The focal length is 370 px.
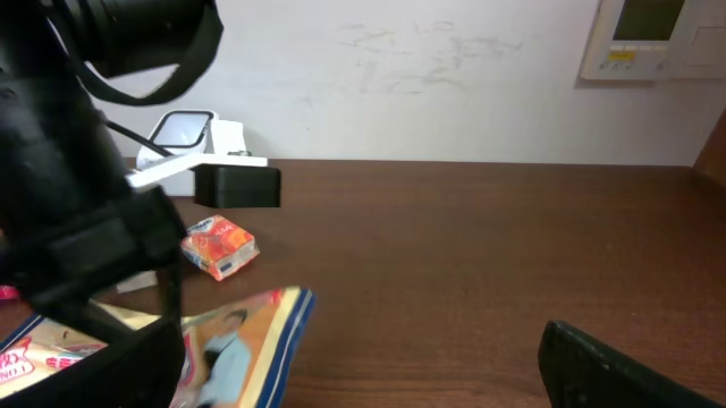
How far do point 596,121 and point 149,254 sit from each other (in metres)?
0.68

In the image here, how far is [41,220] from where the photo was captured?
0.15 metres

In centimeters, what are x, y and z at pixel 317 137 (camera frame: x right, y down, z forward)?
(-7.2, -10.9, 61.9)

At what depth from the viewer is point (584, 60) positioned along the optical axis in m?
0.56

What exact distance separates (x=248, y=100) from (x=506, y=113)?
41.8cm

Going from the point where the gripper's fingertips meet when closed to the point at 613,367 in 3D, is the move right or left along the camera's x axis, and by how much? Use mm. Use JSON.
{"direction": "right", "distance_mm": 48}

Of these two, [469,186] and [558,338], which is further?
[469,186]

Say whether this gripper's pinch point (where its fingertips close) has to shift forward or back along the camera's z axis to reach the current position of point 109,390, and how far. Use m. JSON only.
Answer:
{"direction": "back", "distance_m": 0.026}

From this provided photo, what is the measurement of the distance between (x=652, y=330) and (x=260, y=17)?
1.937 ft

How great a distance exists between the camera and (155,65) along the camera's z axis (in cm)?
18.9

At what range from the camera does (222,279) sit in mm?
366

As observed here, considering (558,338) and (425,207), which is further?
(425,207)

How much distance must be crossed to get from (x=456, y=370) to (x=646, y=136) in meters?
0.58

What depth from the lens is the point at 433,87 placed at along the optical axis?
0.58 meters

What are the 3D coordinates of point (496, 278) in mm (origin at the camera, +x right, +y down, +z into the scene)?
(139, 77, 373)

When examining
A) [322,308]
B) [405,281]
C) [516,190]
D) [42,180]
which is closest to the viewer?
[42,180]

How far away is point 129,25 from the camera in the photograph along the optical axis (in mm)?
170

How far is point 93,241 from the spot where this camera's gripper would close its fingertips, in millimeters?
123

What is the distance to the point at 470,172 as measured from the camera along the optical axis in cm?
59.4

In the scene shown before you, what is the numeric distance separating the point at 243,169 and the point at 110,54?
0.08 metres

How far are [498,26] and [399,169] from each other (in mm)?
255

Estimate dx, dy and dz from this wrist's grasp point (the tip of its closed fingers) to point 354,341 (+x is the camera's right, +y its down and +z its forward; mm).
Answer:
(-4, 80, 208)

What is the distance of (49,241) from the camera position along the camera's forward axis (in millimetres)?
144

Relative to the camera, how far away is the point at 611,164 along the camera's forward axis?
63.1 centimetres

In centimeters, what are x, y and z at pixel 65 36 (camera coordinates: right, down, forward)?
(-13.3, -7.5, 16.4)

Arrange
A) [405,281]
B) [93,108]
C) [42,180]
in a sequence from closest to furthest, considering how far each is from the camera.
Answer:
[42,180] → [93,108] → [405,281]

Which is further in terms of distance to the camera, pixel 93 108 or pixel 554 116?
pixel 554 116
